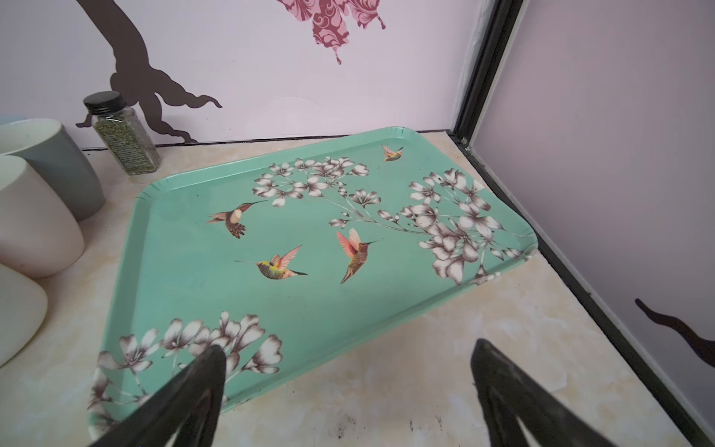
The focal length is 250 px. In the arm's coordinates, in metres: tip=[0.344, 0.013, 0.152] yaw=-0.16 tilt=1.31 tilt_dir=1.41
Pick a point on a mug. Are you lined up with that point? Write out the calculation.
Mug: pixel (75, 185)
Spot straight below the gripper: (345, 432)
Error right in the image ≈ -0.326 m
Error up in the image ≈ 0.212 m
Image right, in the arm's axes = (cos(yaw), sin(yaw)) = (cos(-0.16), sin(-0.16)) = (0.987, -0.159)
Image up, in the arm's axes = (-sin(yaw), cos(yaw)) = (0.159, 0.987)
Move = error right · image right + error up · image up = -0.326 · (0.987, -0.159) + 0.212 · (0.159, 0.987) = (-0.288, 0.261) m
New position = tip + move = (0.344, 0.013) + (-0.288, 0.261) = (0.056, 0.274) m
Distance to move = √((-0.288)² + 0.261²) = 0.389 m
Lined up (within 0.02 m)? 0.389 ≥ 0.02, so no
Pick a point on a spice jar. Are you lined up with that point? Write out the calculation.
Spice jar: pixel (117, 126)
Spot straight below the gripper: (345, 432)
Error right in the image ≈ -0.312 m
Error up in the image ≈ 0.296 m
Image right, in the arm's axes = (cos(yaw), sin(yaw)) = (cos(-0.16), sin(-0.16)) = (0.987, -0.159)
Image up, in the arm's axes = (-sin(yaw), cos(yaw)) = (0.159, 0.987)
Move = error right · image right + error up · image up = -0.312 · (0.987, -0.159) + 0.296 · (0.159, 0.987) = (-0.261, 0.342) m
New position = tip + move = (0.344, 0.013) + (-0.261, 0.342) = (0.083, 0.355) m
Distance to move = √((-0.261)² + 0.342²) = 0.430 m
Lined up (within 0.02 m)? 0.430 ≥ 0.02, so no
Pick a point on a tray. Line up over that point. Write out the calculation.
Tray: pixel (284, 314)
Spot straight below the gripper: (345, 432)
Error right in the image ≈ -0.059 m
Error up in the image ≈ 0.084 m
Image right, in the arm's axes = (cos(yaw), sin(yaw)) = (cos(-0.16), sin(-0.16)) = (0.987, -0.159)
Image up, in the arm's axes = (-sin(yaw), cos(yaw)) = (0.159, 0.987)
Move = error right · image right + error up · image up = -0.059 · (0.987, -0.159) + 0.084 · (0.159, 0.987) = (-0.045, 0.092) m
New position = tip + move = (0.344, 0.013) + (-0.045, 0.092) = (0.299, 0.105) m
Distance to move = √((-0.045)² + 0.092²) = 0.102 m
Lined up to begin with (within 0.02 m)? 0.102 ≥ 0.02, so no
